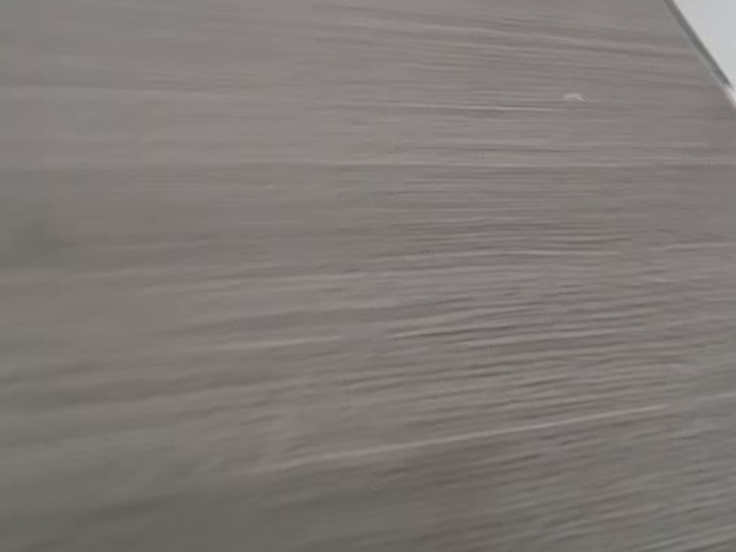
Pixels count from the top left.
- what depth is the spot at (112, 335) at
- 18.7 cm, roughly.
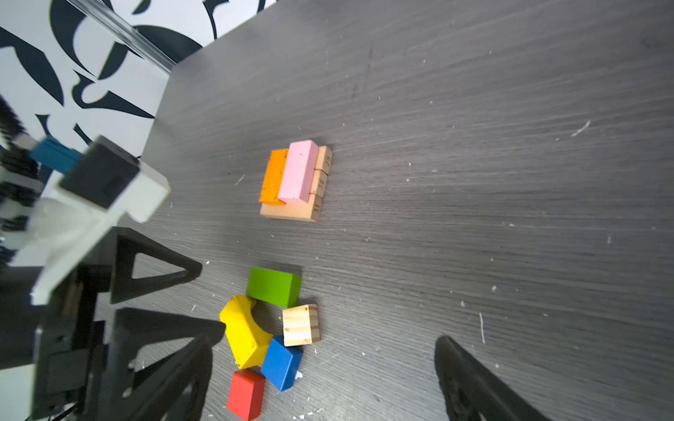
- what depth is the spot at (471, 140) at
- 18.7 cm, roughly.
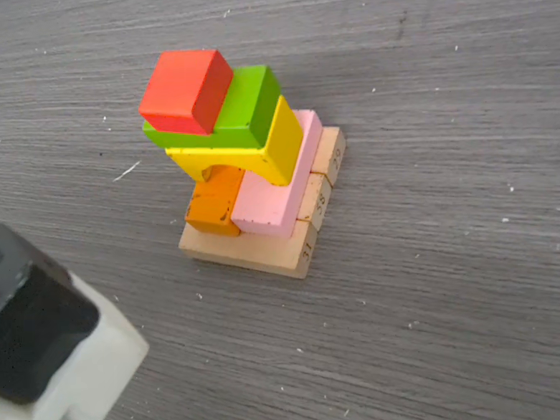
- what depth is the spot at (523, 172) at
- 22.8 cm, roughly.
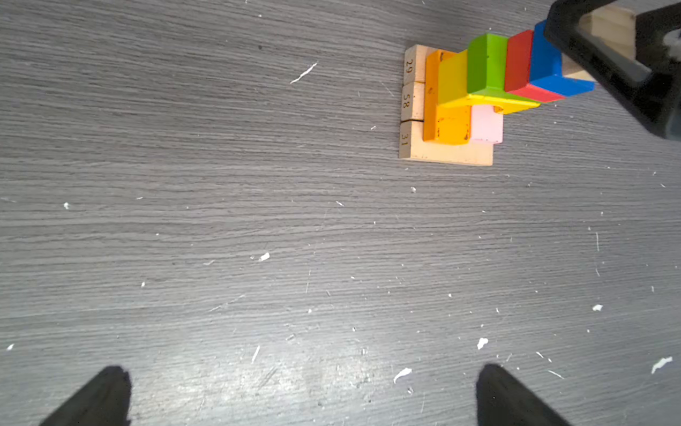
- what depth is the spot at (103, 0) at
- 18.0 cm, roughly.
